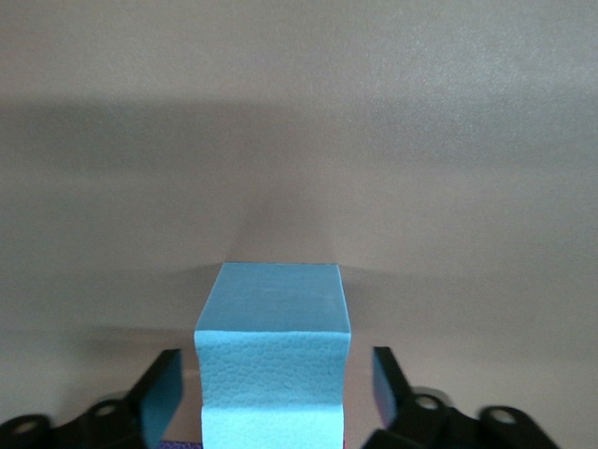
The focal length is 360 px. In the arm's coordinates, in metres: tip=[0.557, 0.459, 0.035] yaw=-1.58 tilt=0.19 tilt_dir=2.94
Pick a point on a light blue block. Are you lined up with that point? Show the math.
Light blue block: at (273, 331)
Spot straight below the gripper: (277, 357)
Gap right in the picture ≈ 0.002 m
Gap up in the picture ≈ 0.030 m
Picture right, in the arm's axes = (cos(yaw), sin(yaw)) = (cos(-1.58), sin(-1.58)) = (-0.009, -1.000)
Picture up, in the arm's axes = (-sin(yaw), cos(yaw)) = (1.000, -0.009)
Move = gap right × picture right + gap up × picture up = 0.002 × (-0.009, -1.000) + 0.030 × (1.000, -0.009) = (0.030, -0.002) m
New position = tip + move = (0.557, 0.459) + (0.030, -0.002) = (0.587, 0.457) m
Distance to move = √(0.030² + (-0.002)²) = 0.030 m
Lined up (within 0.02 m)? 0.030 ≥ 0.02, so no
